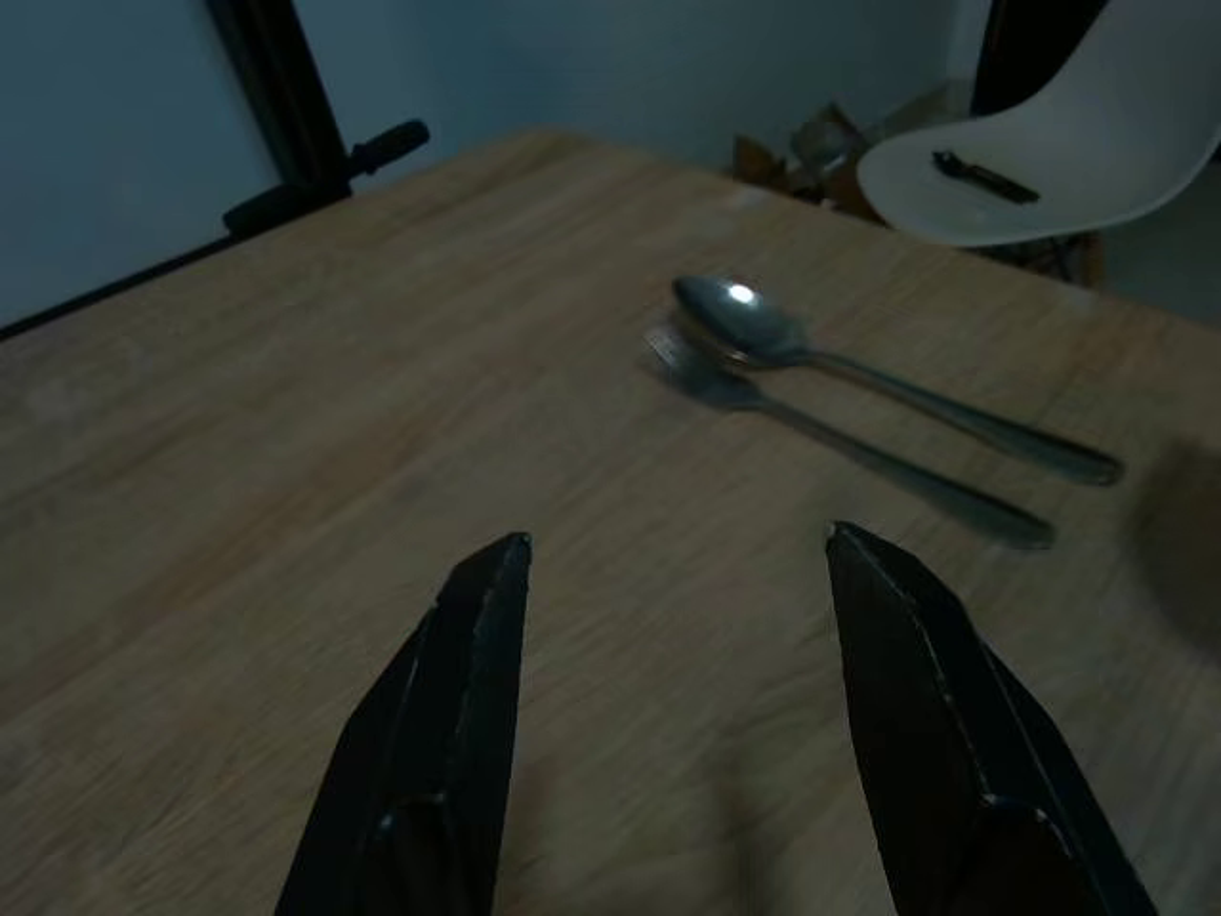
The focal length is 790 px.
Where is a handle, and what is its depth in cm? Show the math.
Pixel: (973, 506)
Endpoints: (755, 407), (1050, 543)
Size in the image = sqrt((1050 - 755)^2 + (543 - 407)^2) = 325 px
True size: about 11.3 cm
Depth = focal length * true size / size in the image = 790 * 11.3 / 325 = 27.5 cm
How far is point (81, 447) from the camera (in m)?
0.336
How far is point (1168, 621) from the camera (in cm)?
22.3
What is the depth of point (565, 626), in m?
0.242
